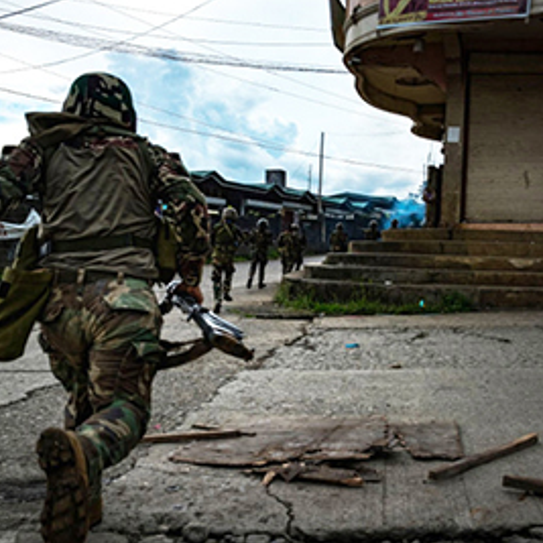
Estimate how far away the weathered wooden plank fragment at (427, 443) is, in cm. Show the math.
Endpoints: (392, 433), (462, 433)
Physical size ≈ 35.4 cm
Size in pixels = 462 - 392 = 70 px
Focal length ≈ 670 px
Distance from the camera = focal length × physical size / size in pixels = 670 × 35.4 / 70 = 338.8 cm
